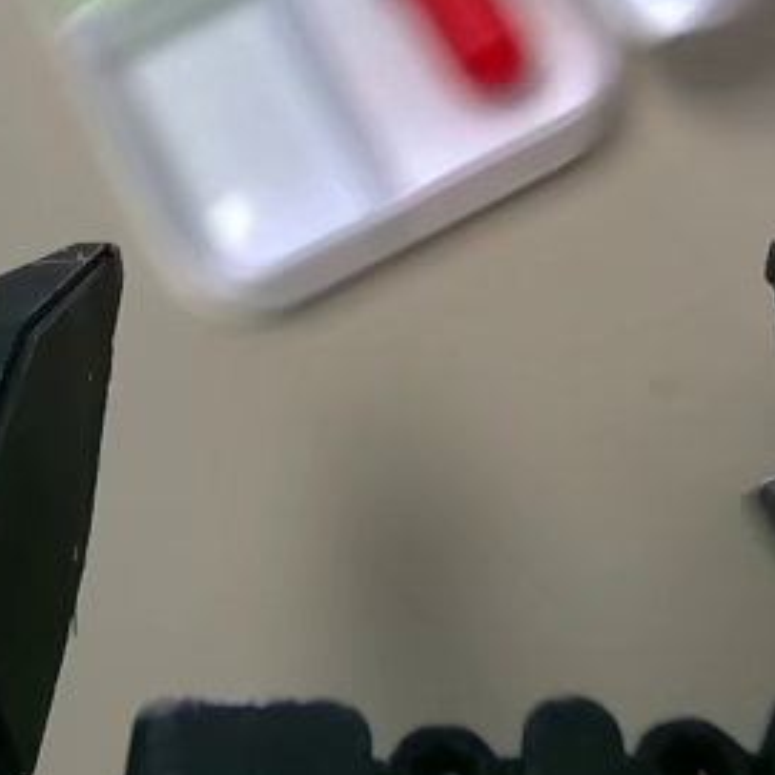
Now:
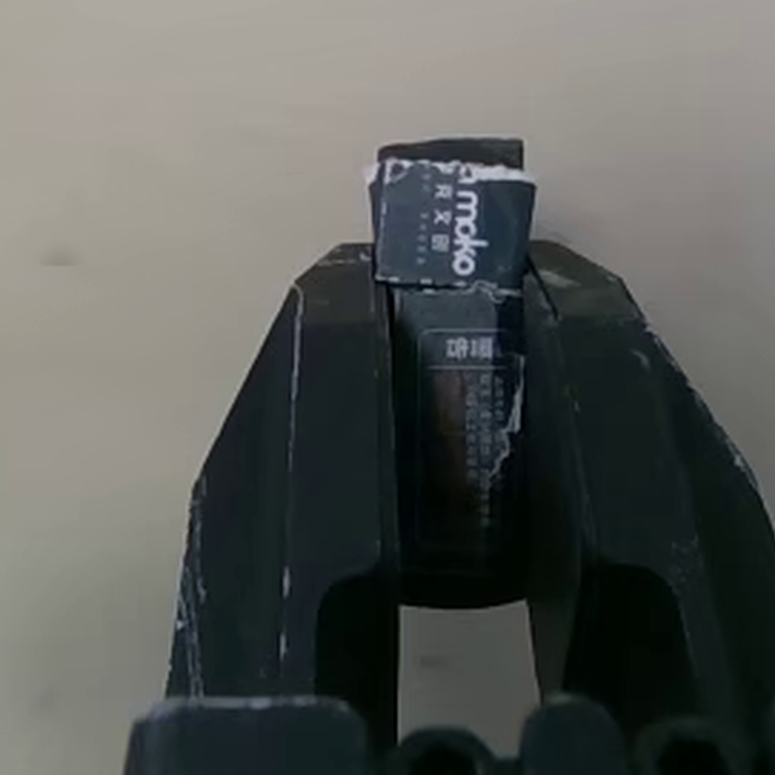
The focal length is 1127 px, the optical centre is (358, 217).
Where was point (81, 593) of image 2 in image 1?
[630, 624]
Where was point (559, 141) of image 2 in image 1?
out of view
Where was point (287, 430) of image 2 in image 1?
on the gripper
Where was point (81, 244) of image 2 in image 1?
[686, 378]
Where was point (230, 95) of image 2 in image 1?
out of view
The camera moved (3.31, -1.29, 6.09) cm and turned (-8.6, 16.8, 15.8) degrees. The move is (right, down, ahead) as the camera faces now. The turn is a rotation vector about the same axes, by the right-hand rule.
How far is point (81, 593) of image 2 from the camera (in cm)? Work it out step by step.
In image 1: (630, 624)
Lens distortion: small
Without the rotation = (630, 624) rotated by (8.6, -16.8, -15.8) degrees = (364, 393)
Parallax in x = 364 - 81 = 283 px
Pixels from centre = 364 - 358 = 6 px
Depth = (focal length * move right - pixels from centre * move ahead) / parallax = (1127 * 3.31 - 6 * 6.09) / 283 = (3730.37 - 36.54) / 283 = 3693.83 / 283 = 13.1 cm
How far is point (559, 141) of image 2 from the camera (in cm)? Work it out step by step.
In image 1: out of view, so can't triangulate
Depth: about 14.2 cm
